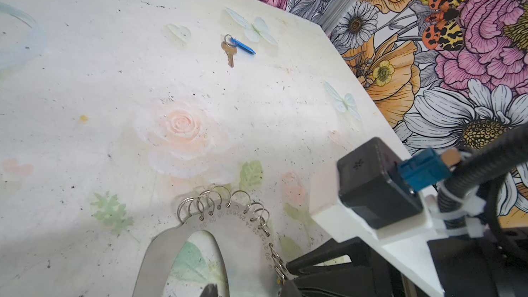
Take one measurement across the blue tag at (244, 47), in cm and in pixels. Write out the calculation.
True size: about 4.6 cm
Edges: (230, 39), (255, 53)
Apparent size = sqrt((255 - 230)^2 + (53 - 39)^2) = 29 px
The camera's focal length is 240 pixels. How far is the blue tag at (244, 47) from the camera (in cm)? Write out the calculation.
Depth = focal length * true size / apparent size = 240 * 4.6 / 29 = 38.1 cm
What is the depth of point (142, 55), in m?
0.280
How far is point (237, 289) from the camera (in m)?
0.202
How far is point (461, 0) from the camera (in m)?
0.549
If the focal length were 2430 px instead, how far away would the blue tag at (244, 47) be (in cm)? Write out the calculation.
Depth = focal length * true size / apparent size = 2430 * 4.6 / 29 = 385.4 cm
